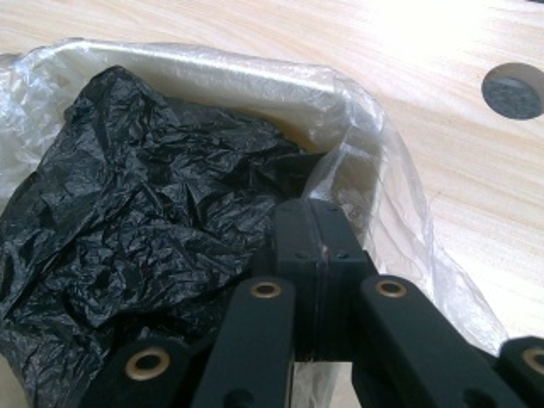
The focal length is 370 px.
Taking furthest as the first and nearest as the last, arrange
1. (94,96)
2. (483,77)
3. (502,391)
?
1. (483,77)
2. (94,96)
3. (502,391)

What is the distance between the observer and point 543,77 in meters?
0.28

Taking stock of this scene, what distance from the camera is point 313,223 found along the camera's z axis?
3.63 inches

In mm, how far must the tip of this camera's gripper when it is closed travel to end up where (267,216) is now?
11

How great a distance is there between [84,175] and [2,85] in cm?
6.5

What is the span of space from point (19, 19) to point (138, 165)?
0.36 metres

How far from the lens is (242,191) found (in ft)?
0.41

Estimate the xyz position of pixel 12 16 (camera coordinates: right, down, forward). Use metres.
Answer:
(-0.262, -0.190, 0.370)

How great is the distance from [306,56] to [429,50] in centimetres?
9.7

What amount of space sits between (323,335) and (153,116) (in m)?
0.09

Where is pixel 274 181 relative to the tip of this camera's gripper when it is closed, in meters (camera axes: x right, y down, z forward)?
(-0.008, -0.014, 0.009)

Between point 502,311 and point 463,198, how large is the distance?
0.253 feet

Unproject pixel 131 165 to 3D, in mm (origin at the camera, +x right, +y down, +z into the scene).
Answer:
(-49, -13, 128)

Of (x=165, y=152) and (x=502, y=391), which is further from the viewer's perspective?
(x=165, y=152)

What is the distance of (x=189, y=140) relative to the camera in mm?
133

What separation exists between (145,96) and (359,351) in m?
0.10

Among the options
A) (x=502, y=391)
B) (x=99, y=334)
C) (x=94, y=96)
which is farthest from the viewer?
(x=94, y=96)

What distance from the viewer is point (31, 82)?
0.15 metres

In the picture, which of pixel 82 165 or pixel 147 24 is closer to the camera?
pixel 82 165

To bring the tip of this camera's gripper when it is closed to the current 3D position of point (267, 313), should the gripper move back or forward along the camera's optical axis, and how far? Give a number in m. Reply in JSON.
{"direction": "back", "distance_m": 0.050}

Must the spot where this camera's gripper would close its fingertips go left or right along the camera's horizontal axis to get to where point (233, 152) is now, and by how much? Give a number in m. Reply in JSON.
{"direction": "left", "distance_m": 0.022}

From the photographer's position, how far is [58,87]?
155 mm

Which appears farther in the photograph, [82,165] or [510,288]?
[510,288]

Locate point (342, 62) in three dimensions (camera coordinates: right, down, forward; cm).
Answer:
(5.7, -11.6, 30.1)

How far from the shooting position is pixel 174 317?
0.325 feet

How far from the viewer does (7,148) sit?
0.14 meters

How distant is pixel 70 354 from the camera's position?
10.6cm
